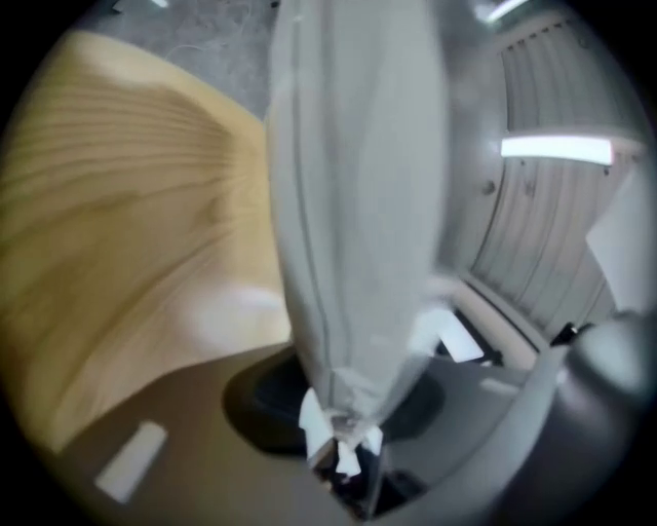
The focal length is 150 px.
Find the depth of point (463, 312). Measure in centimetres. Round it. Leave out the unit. 162
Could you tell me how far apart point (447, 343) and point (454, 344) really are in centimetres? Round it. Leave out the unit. 9
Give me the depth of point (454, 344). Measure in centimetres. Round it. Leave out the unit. 122
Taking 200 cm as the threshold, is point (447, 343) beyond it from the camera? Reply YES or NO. NO
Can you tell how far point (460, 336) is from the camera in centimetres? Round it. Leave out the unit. 134
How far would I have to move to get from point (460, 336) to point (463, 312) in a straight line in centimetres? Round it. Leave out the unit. 44
